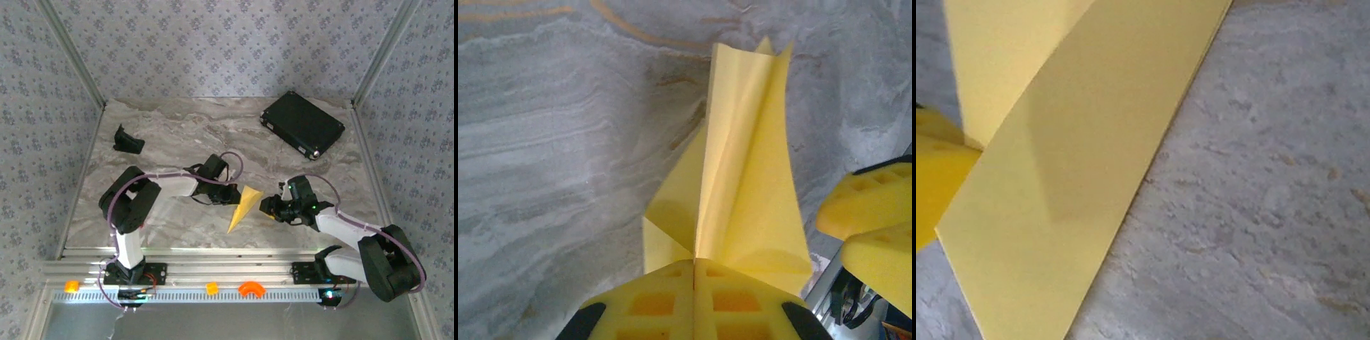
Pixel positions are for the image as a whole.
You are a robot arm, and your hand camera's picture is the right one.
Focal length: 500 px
Q: I'd like to know which is nearer the camera: the spot at pixel column 1363, row 165 or the paper at column 1086, row 101.
A: The spot at pixel column 1363, row 165.
Q: Estimate the true distance between the spot at pixel column 1066, row 271 and the paper at column 1086, row 101.
A: 57mm.
Q: Now determine: the spot at pixel column 1328, row 177 or the spot at pixel column 1044, row 228, which is farther from the camera?
A: The spot at pixel column 1044, row 228.
Q: Camera-to-spot at pixel column 1205, row 295 range?
A: 123mm.
